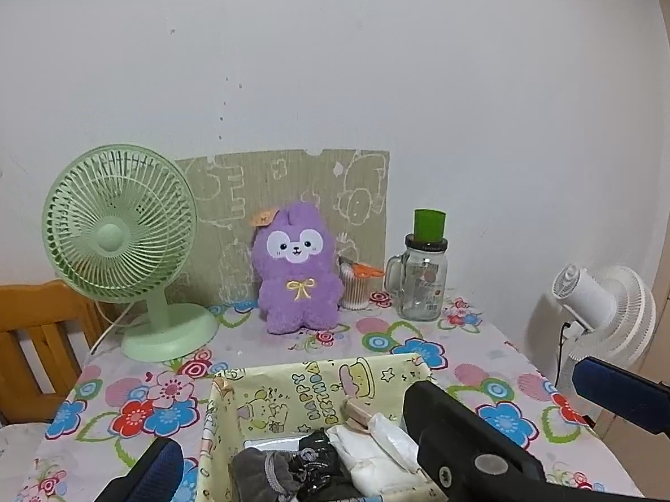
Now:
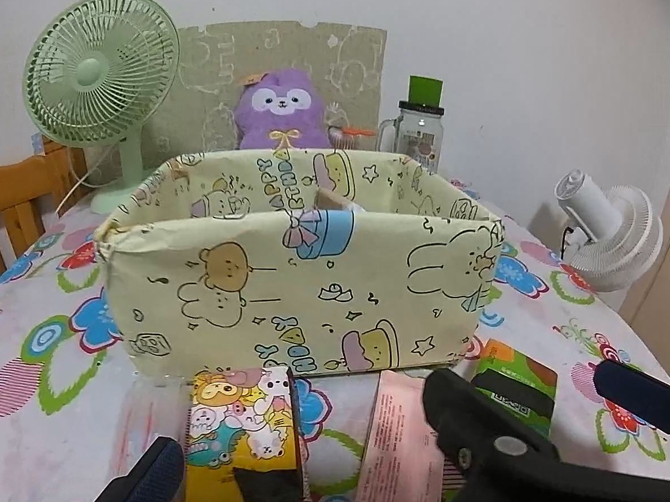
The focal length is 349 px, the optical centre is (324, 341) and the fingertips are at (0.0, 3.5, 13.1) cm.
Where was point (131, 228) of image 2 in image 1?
out of view
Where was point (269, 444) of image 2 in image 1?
out of view
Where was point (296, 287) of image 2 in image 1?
out of view
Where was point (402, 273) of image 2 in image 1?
out of view
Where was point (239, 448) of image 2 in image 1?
out of view
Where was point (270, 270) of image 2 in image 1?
out of view
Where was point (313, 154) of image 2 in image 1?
[338, 365]
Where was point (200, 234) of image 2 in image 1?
out of view
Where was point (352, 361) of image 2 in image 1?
out of view
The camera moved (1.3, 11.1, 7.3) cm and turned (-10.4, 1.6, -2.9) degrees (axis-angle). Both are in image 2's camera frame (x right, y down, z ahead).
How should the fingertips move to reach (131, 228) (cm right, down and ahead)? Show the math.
In image 1: out of view, so can't triangulate
Depth ~ 12.0 cm
Right of the camera ~ -7.8 cm
Down from the camera ~ -4.6 cm
From the fingertips = (right, down, depth) - fingertips = (-7.8, -4.6, 12.0) - (0.0, 3.5, 13.1) = (-7.8, -8.1, -1.1) cm
Between the fingers? no
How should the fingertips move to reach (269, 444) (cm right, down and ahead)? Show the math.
In image 1: out of view, so can't triangulate
Depth ~ 14.0 cm
Right of the camera ~ -2.3 cm
Down from the camera ~ 4.3 cm
From the fingertips = (right, down, depth) - fingertips = (-2.3, 4.3, 14.0) - (0.0, 3.5, 13.1) = (-2.3, 0.8, 0.9) cm
Between the fingers? maybe
